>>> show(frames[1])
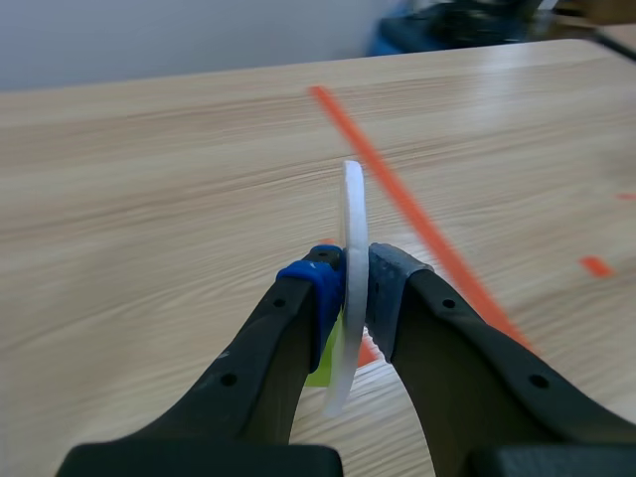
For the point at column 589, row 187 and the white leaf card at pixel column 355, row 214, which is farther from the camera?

The point at column 589, row 187 is the farther one.

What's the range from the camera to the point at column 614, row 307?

I'd estimate 28.9 cm.

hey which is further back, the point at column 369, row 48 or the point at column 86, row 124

Farther: the point at column 369, row 48

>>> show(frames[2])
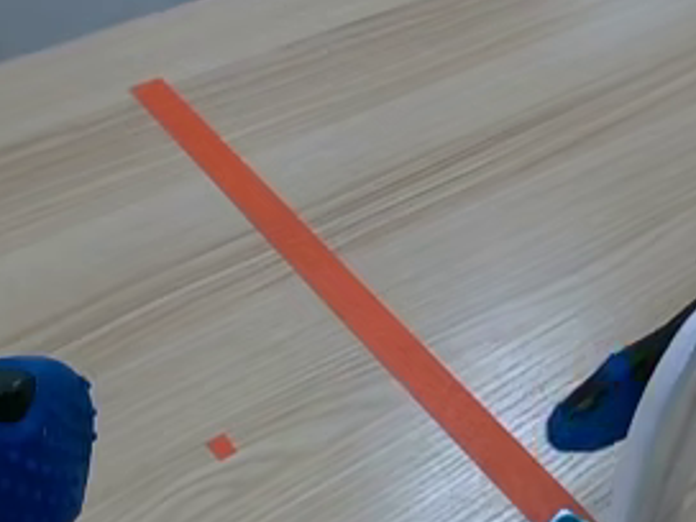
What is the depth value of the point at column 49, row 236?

46.6 cm or so.

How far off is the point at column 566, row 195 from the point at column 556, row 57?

Straight line: 11.8 cm.

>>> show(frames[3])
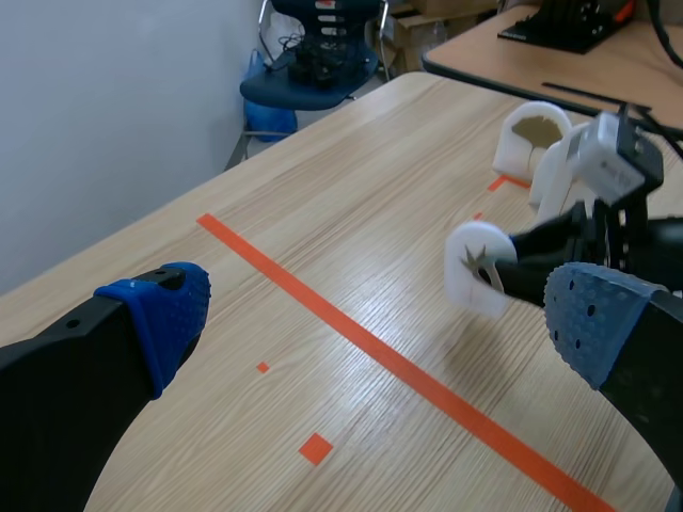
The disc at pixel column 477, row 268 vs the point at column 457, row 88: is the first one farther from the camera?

No.

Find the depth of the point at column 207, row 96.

I'd say 143.4 cm.

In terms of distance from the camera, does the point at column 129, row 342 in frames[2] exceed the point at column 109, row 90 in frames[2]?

No.

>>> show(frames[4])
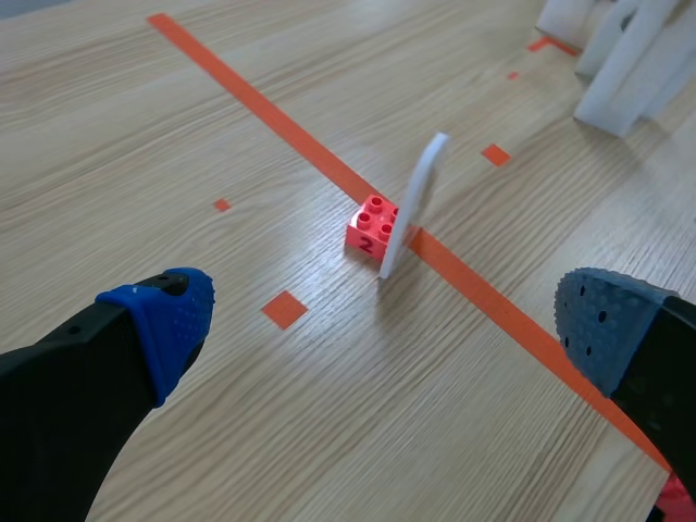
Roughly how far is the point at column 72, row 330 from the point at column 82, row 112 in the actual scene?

roughly 32.0 cm

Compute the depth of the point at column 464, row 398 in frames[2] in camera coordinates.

Depth: 39.4 cm.

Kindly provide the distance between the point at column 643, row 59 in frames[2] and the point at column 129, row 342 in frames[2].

I'd say 32.6 cm.

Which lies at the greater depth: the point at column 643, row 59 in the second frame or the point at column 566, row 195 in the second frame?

The point at column 643, row 59 in the second frame is further.

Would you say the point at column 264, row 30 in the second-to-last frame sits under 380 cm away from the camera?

Yes.

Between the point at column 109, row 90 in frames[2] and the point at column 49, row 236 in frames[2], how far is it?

It's about 11.2 cm.

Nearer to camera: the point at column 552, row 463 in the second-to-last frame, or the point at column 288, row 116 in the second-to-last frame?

The point at column 552, row 463 in the second-to-last frame is nearer.

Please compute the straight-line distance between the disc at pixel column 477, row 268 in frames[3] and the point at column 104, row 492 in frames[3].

They're about 33.5 cm apart.

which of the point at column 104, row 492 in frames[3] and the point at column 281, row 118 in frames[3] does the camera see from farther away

The point at column 281, row 118 in frames[3] is further.

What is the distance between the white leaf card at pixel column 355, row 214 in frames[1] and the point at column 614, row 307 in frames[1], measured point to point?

I get 25.4 cm.

